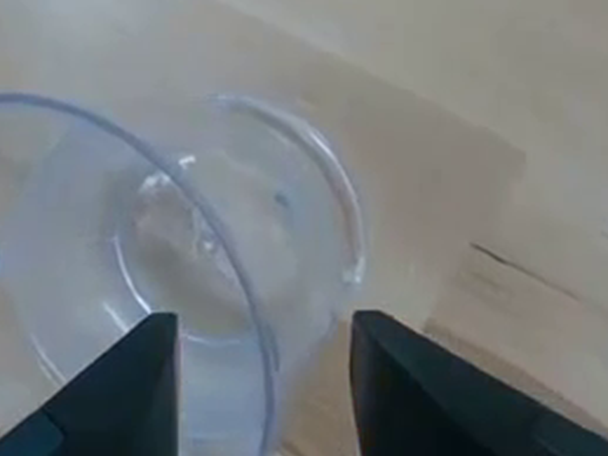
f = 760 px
The distance from the camera to the point at (343, 233) comes out to 176 millimetres.
In this image, the depth of the point at (250, 346) is roughly 185 millimetres.
The distance from the point at (585, 271) to the point at (158, 3) is 111 millimetres.
The camera sees the point at (158, 3) at a depth of 176 millimetres.
The z-distance from the camera to the point at (585, 271) is 165 millimetres.
The point at (428, 106) appears at a camera distance of 166 millimetres.
The camera sees the point at (278, 285) at a depth of 181 millimetres.
